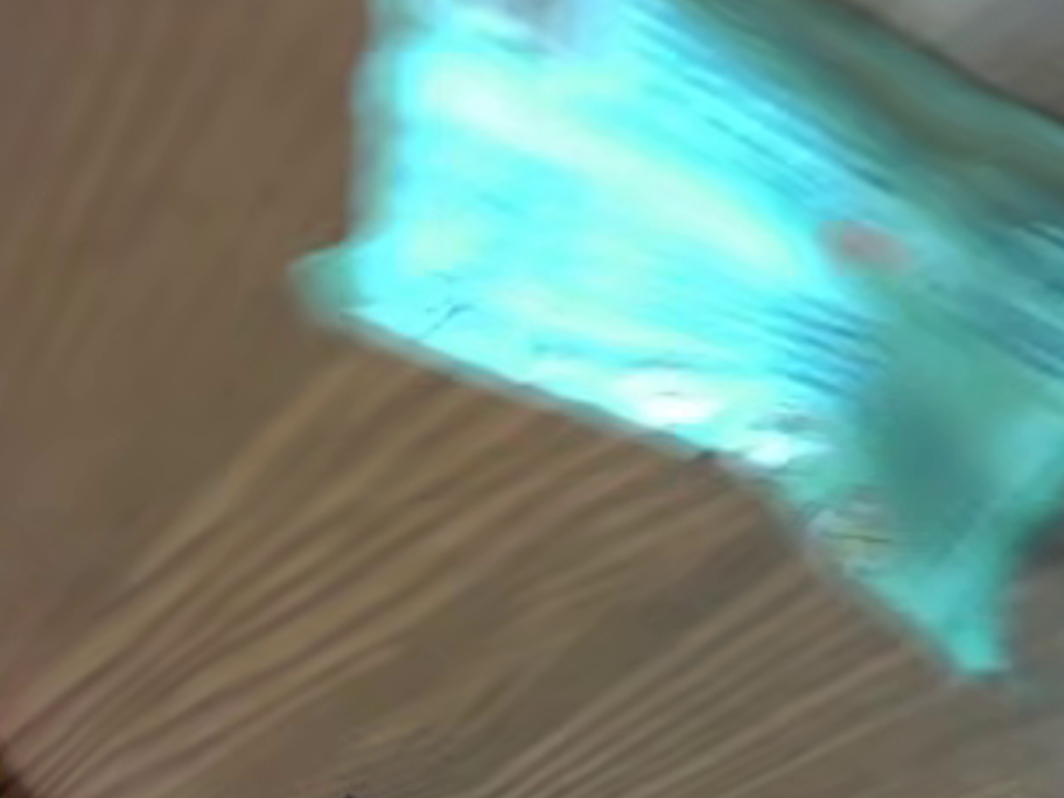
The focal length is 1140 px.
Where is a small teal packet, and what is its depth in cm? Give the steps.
Location: (726, 229)
Edges: (667, 444), (892, 40)
Size in the image = sqrt((892 - 667)**2 + (444 - 40)**2) = 462 px
True size ~ 7.3 cm
Distance from the camera = focal length * true size / size in the image = 1140 * 7.3 / 462 = 18.0 cm
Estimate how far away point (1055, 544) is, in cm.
17.5
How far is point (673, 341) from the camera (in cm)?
17.9
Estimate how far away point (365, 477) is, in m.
0.227
